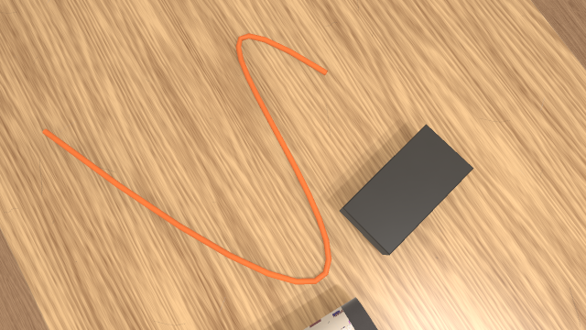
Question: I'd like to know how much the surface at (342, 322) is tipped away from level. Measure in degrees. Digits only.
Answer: 52

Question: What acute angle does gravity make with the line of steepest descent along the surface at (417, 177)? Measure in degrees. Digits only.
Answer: 90

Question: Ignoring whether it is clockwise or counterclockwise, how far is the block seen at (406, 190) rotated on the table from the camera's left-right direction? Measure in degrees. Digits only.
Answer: 44

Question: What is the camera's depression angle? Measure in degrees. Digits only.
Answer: 79

